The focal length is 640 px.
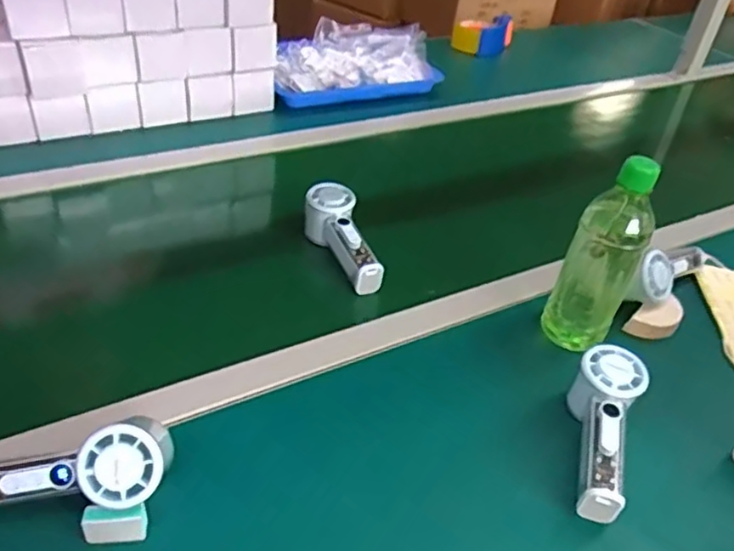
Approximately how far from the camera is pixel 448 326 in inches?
26.39

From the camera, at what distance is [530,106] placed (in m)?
1.215

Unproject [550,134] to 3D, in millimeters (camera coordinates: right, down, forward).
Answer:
(352, -268, 1240)

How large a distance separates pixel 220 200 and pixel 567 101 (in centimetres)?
66.8

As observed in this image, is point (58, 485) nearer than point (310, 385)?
Yes

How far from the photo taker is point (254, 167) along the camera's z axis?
106.9 centimetres

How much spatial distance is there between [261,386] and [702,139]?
1.734 meters

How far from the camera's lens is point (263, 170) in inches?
42.59

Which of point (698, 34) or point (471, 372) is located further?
point (698, 34)

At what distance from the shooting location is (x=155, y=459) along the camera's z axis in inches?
17.47

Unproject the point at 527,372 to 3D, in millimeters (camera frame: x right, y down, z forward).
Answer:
(159, 96, 634)

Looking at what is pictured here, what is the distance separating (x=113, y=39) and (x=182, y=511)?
0.636 metres

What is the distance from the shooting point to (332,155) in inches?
43.44

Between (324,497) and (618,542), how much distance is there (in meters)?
0.236

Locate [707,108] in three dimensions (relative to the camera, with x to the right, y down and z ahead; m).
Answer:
(0.958, -0.469, 1.831)

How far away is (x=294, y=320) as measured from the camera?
81.9 centimetres

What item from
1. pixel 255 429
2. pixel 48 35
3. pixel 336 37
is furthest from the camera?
pixel 336 37

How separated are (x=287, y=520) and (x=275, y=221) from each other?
2.290 ft

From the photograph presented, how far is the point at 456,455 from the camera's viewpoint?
569 millimetres

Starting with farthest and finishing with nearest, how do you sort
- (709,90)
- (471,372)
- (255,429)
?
1. (709,90)
2. (471,372)
3. (255,429)

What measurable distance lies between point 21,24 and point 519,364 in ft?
2.280

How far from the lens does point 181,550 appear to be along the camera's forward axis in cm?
47.0

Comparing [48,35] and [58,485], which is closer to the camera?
[58,485]
